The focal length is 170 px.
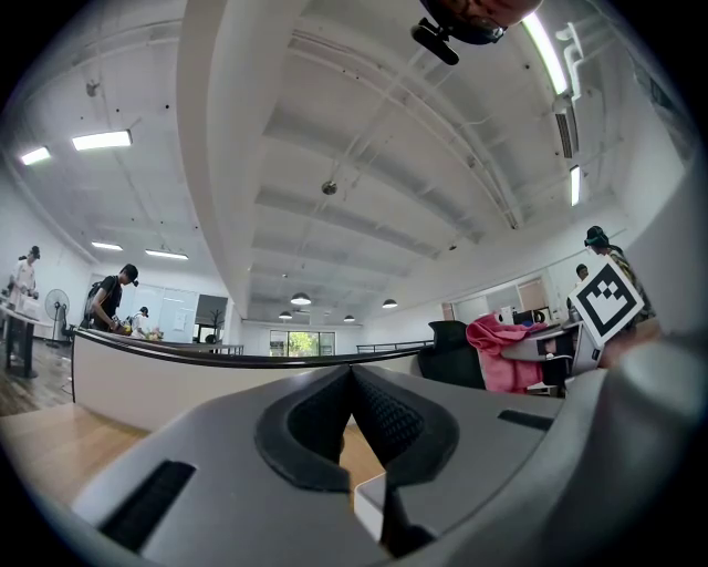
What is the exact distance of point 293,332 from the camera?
5810 mm

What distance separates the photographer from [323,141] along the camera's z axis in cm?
193.6

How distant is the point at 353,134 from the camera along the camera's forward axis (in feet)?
6.120

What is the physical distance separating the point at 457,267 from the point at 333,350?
206.47 inches

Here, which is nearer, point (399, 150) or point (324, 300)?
point (399, 150)

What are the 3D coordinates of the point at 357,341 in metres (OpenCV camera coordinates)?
(0.370, 2.295, 6.547)

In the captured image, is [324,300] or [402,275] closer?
[402,275]

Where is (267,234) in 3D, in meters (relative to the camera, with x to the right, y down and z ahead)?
(-1.987, -1.241, 3.747)

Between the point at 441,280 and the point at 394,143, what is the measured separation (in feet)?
14.008

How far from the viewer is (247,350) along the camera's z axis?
5159 millimetres

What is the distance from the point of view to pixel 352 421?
1.703 feet

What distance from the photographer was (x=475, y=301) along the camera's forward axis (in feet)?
15.848

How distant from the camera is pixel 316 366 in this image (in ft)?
1.766

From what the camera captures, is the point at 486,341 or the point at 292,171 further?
the point at 292,171

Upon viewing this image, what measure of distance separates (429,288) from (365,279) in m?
2.298

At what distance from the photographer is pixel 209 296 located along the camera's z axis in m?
3.777

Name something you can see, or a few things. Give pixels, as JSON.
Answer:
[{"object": "box", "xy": [366, 508]}]

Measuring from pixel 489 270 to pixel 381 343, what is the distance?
14.428 ft
